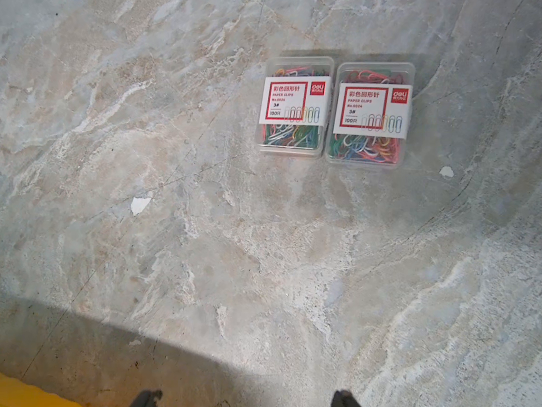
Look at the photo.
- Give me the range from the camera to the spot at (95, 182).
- It's 28.9 centimeters away.
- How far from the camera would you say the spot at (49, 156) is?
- It's 30.4 centimeters away.
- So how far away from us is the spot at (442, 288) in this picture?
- It's about 22.7 centimeters away.
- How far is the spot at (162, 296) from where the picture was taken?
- Approximately 25.6 centimeters.
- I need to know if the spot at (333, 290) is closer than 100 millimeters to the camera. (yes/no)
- no
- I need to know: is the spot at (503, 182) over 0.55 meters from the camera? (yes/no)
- no
